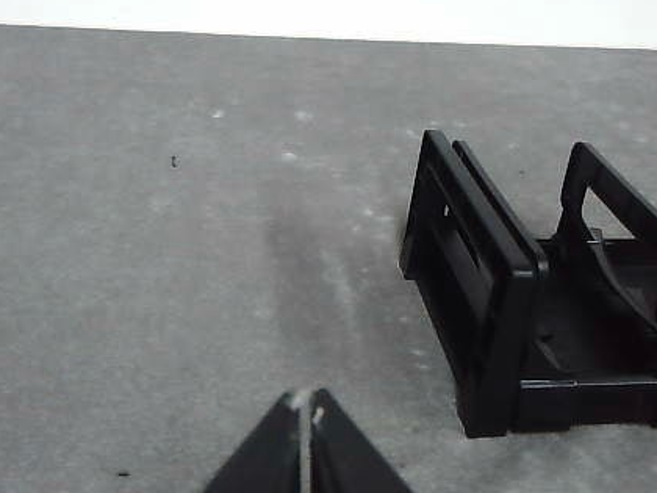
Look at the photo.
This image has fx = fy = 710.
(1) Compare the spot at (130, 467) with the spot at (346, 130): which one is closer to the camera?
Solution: the spot at (130, 467)
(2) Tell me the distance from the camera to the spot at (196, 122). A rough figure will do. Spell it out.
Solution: fifty-one centimetres
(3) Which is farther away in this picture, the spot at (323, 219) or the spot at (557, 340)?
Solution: the spot at (323, 219)
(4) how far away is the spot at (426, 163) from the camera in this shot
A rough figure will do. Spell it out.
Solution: thirty-three centimetres
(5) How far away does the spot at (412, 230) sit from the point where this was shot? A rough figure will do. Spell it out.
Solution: thirty-six centimetres
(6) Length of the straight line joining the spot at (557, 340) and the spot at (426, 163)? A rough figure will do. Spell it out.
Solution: ten centimetres
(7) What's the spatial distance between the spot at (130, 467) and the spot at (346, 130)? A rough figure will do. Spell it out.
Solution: thirty-two centimetres
